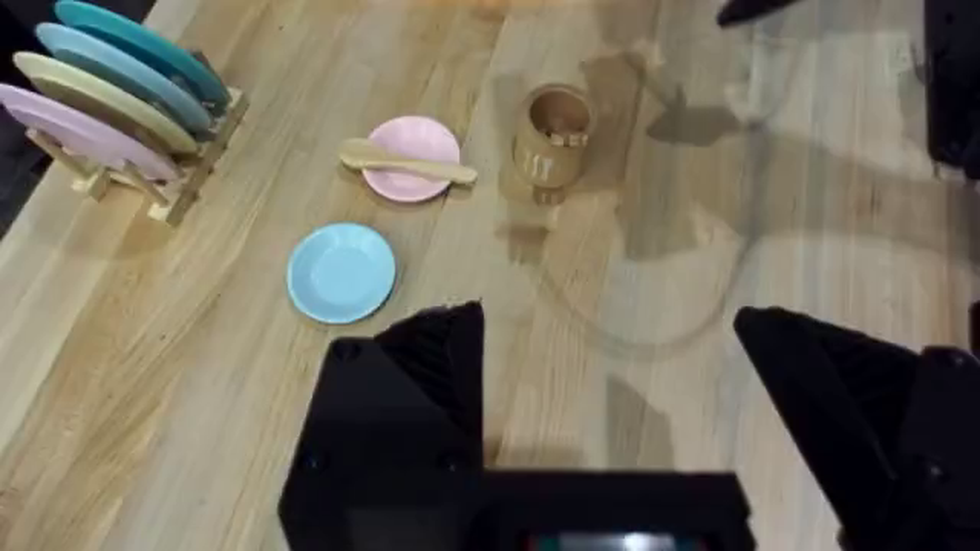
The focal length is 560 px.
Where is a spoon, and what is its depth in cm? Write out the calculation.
Position in the image: (362, 153)
Endpoints: (341, 150), (476, 177)
Span in pixels = sqrt((476 - 341)**2 + (177 - 150)**2) = 138 px
True span ~ 10.9 cm
Distance = focal length * true span / span in pixels = 560 * 10.9 / 138 = 44.2 cm
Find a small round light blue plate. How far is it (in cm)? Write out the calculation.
Position in the image: (342, 260)
Endpoints: (288, 273), (394, 273)
Span in pixels = 394 - 288 = 106 px
True span ~ 7.7 cm
Distance = focal length * true span / span in pixels = 560 * 7.7 / 106 = 40.7 cm
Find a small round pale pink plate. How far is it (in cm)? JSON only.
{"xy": [414, 136], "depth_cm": 45.7}
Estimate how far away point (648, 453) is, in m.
0.378
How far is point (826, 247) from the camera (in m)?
0.437
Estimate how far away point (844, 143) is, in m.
0.472
